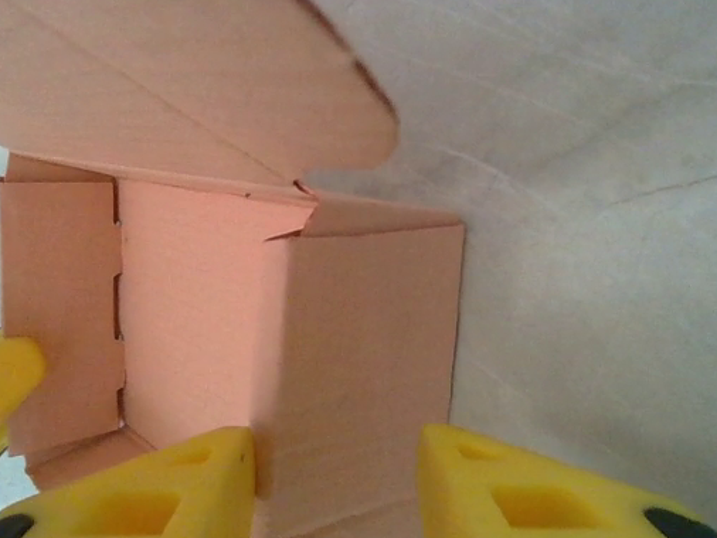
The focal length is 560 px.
How far would I have to move to get from pixel 388,388 to pixel 398,228 in a straight line in centimeters? Tell me briefly.
Answer:
The distance is about 2.9 cm.
Estimate the distance from the camera to pixel 646,186. Measure in centimeters. Tell me briefly.
Answer:
8.8 cm, roughly.
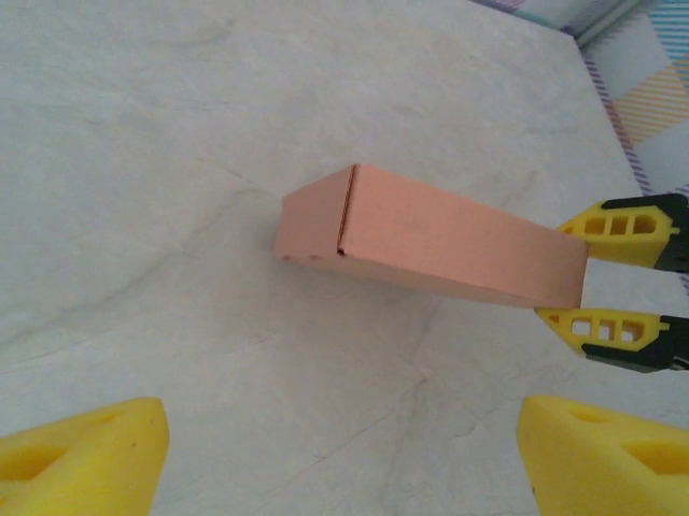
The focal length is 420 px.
How far would I have to move to get from pixel 396,380 to pixel 530,185 in a straight line in centimeters? Tell me briefly.
Answer:
The distance is about 29.0 cm.
Estimate the distance from the camera to pixel 34,347. Measure in centimeters. Tell me briefly.
Answer:
20.6 cm, roughly.
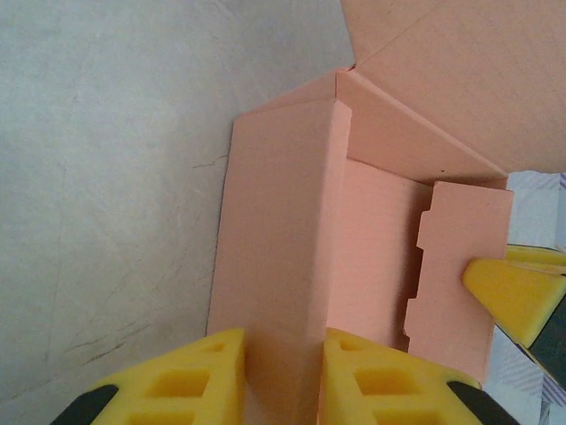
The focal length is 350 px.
How far would I have to move to get from pixel 379,113 to pixel 233,235 in a straight line in centimeters? Tell me briefly.
Answer:
The distance is about 5.5 cm.
Estimate the distance from the camera to pixel 342,169. Measure in centimeters. Tell me briefly.
Answer:
8.3 cm, roughly.
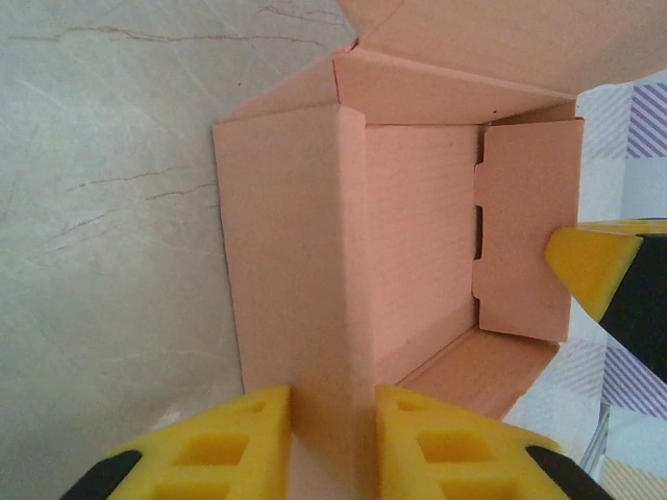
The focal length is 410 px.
How far would I have to move to get from pixel 639,275 to pixel 465,301 in a straight line in centimeters? Tell me briefly.
Answer:
The distance is about 7.2 cm.
Estimate the distance from the camera to pixel 651,461. Measure in centimeters. Tell me briefly.
Answer:
56.8 cm, roughly.
